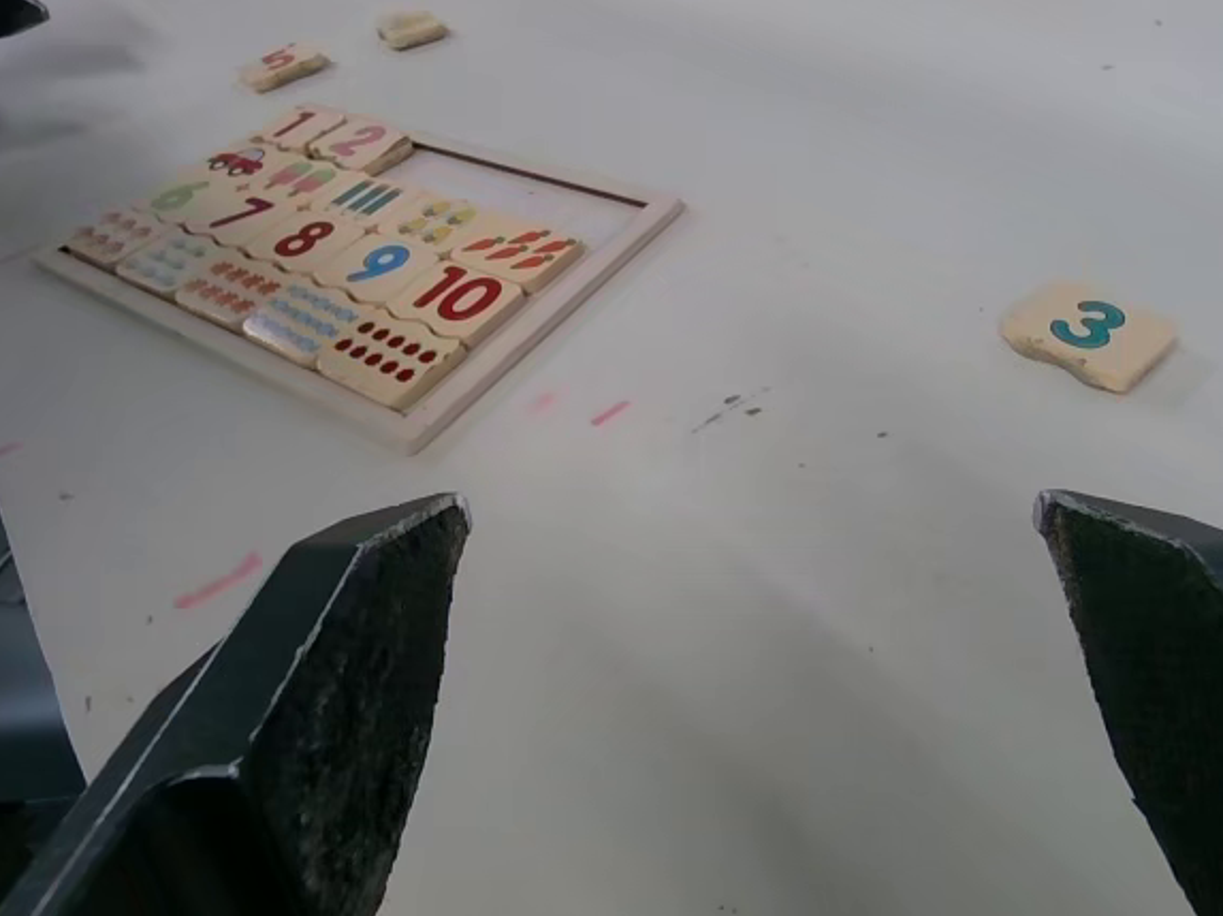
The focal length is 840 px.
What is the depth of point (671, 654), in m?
0.168
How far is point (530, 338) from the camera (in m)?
0.240
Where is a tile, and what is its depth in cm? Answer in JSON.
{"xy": [1106, 342], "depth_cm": 21.3}
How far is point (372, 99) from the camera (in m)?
0.373
